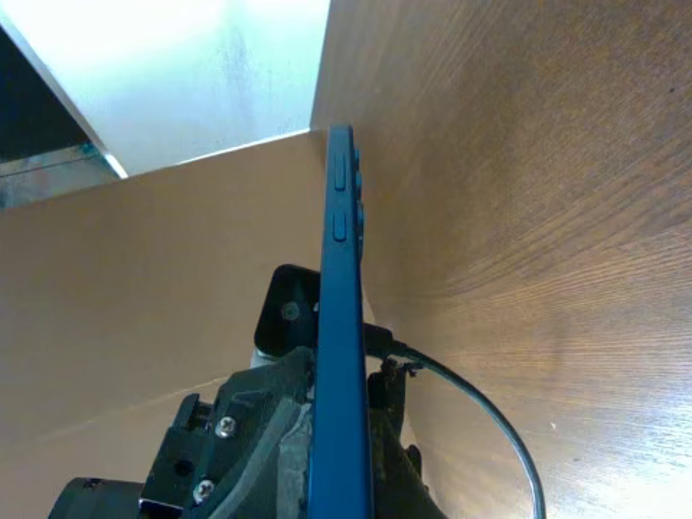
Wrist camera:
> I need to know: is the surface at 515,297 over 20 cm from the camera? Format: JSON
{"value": true}
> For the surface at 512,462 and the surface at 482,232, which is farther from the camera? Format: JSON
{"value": "surface at 512,462"}
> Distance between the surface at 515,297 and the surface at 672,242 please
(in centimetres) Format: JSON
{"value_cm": 16.5}
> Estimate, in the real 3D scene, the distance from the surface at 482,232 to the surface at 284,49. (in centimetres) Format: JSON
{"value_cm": 43.9}
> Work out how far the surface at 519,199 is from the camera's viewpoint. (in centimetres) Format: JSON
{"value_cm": 35.2}
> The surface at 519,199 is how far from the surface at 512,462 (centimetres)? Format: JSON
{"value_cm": 29.4}
